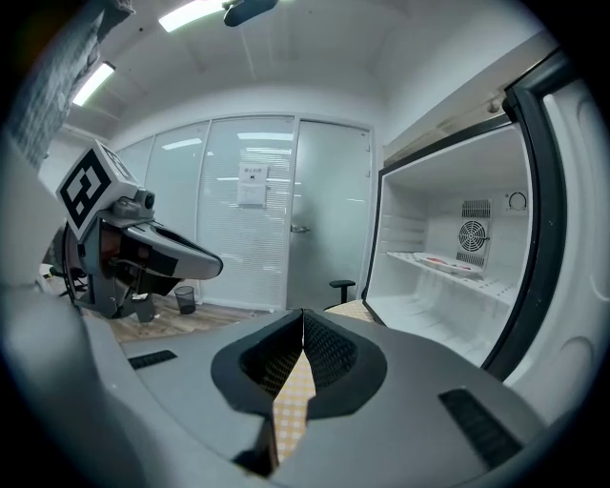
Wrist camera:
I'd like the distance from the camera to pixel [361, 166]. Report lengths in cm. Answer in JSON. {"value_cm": 154}
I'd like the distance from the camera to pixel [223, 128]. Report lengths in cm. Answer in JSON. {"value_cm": 137}
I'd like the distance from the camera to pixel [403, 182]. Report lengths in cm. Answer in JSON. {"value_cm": 37}
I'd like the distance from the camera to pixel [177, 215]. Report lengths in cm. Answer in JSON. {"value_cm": 148}
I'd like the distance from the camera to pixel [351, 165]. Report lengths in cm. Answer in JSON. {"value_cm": 154}
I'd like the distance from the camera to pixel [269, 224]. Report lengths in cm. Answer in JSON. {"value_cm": 157}
